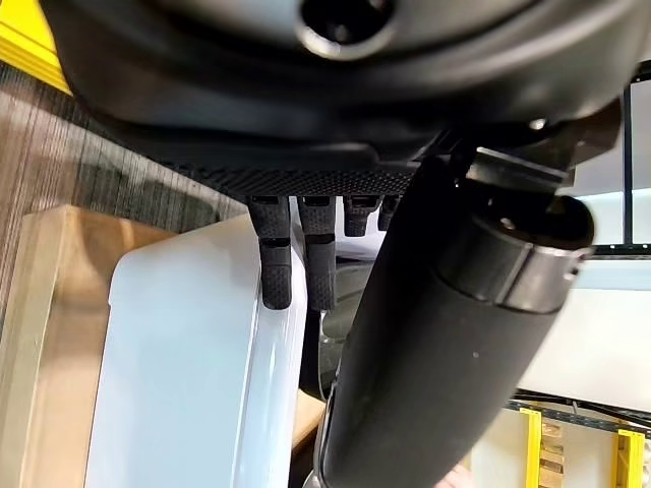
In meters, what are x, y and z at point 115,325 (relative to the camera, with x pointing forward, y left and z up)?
(0.338, 0.246, -0.076)

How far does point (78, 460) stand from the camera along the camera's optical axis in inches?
12.94

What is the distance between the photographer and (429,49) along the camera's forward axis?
42 mm

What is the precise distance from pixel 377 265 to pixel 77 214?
1.409 ft

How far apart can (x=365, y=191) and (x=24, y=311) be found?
493 millimetres

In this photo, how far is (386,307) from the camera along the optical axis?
6.6 cm

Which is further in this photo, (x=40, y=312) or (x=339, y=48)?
(x=40, y=312)

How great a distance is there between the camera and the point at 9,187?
0.398 metres

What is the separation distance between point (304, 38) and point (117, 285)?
0.405 m

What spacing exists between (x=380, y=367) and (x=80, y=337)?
412mm

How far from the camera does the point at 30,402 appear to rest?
338 millimetres

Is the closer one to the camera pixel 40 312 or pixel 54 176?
pixel 40 312

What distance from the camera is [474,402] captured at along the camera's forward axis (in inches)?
2.56

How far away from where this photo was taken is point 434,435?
6.9cm

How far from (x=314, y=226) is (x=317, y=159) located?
4.02 inches

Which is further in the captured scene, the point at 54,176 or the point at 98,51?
the point at 54,176

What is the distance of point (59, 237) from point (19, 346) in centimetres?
15.2

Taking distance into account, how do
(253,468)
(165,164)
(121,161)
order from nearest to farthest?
(165,164) → (253,468) → (121,161)

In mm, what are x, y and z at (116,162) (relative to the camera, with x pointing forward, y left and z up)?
(499, 361, 152)

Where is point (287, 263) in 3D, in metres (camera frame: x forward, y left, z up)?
(0.174, 0.030, -0.004)

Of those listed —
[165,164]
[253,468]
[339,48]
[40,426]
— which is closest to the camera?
[339,48]

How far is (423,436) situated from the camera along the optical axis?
0.070 meters

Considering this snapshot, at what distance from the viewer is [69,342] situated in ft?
1.117
